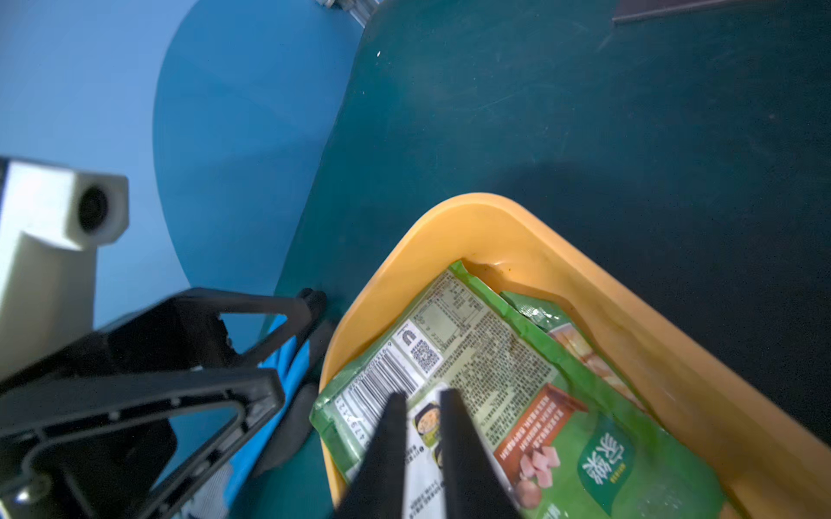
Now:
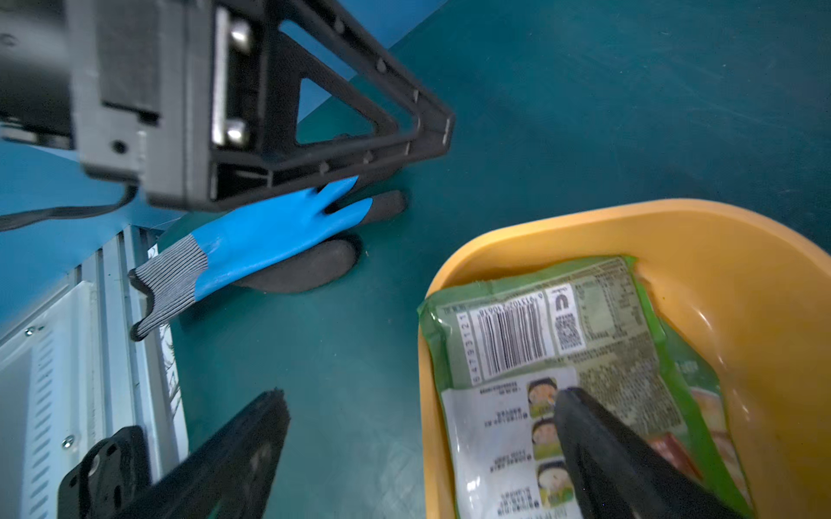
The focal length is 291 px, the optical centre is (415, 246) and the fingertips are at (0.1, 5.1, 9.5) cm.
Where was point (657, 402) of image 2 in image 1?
[523, 364]
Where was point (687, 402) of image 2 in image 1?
[551, 346]
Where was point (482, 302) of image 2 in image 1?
[352, 378]
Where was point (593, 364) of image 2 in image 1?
[457, 368]
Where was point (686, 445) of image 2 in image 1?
[562, 386]
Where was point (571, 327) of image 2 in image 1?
[426, 351]
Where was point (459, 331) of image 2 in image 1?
[339, 413]
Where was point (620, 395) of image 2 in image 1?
[496, 378]
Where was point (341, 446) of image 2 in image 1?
out of view
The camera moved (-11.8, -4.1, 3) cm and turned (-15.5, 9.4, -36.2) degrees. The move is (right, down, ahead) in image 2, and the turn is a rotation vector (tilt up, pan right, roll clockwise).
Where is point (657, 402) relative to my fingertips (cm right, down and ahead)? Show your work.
Match in image 1: (523, 364)
Lens distortion: small
With the camera's turn undone = (523, 364) rotated by (15.5, -9.4, 36.2) degrees = (410, 304)
Disparity in x = 410 - 657 = -247 px
Pixels from centre = 410 - 415 = -5 px
Depth = (focal length * move right - pixels from centre * move ahead) / disparity = (291 * (-11.8) - (-5) * 3) / (-247) = (-3433.8 - (-15)) / (-247) = -3418.8 / (-247) = 13.8 cm
Right of the camera ≈ 11.5 cm
Down from the camera ≈ 6.9 cm
Offset = (right, down, depth) - fingertips = (11.5, 6.9, 13.8) - (0.1, 5.1, 9.5) = (11.4, 1.8, 4.3) cm
Would closing now pinch that exact spot? no
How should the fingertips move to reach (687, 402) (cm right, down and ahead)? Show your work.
Match in image 1: (551, 346)
Lens distortion: small
With the camera's turn undone = (551, 346) rotated by (15.5, -9.4, 36.2) degrees = (440, 305)
Disparity in x = 440 - 687 = -247 px
Pixels from centre = 440 - 415 = 25 px
Depth = (focal length * move right - pixels from centre * move ahead) / disparity = (291 * (-11.8) - 25 * 3) / (-247) = (-3433.8 - 75) / (-247) = -3508.8 / (-247) = 14.2 cm
Right of the camera ≈ 13.3 cm
Down from the camera ≈ 7.2 cm
Offset = (right, down, depth) - fingertips = (13.3, 7.2, 14.2) - (0.1, 5.1, 9.5) = (13.2, 2.1, 4.7) cm
Would closing now pinch that exact spot? no
